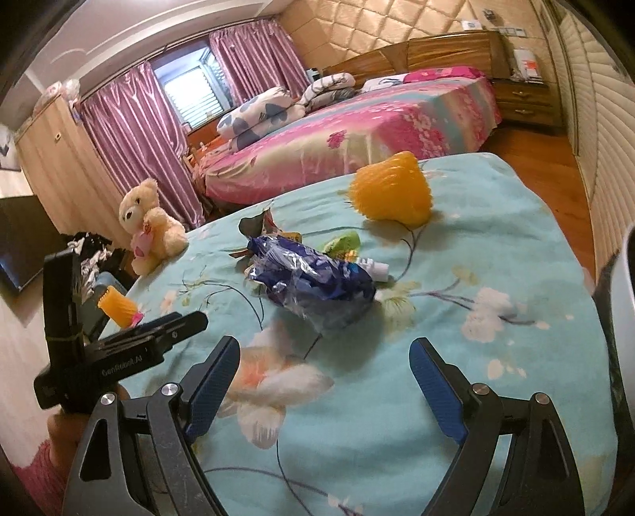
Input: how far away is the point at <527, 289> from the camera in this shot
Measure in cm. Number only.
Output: 12.4
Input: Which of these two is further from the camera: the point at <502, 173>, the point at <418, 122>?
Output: point at <418, 122>
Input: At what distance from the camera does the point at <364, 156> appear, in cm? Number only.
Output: 60.0
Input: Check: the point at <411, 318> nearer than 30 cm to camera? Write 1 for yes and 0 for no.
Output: 1
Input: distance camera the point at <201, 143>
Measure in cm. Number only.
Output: 208.2
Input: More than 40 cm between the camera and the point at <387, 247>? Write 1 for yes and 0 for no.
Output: 0
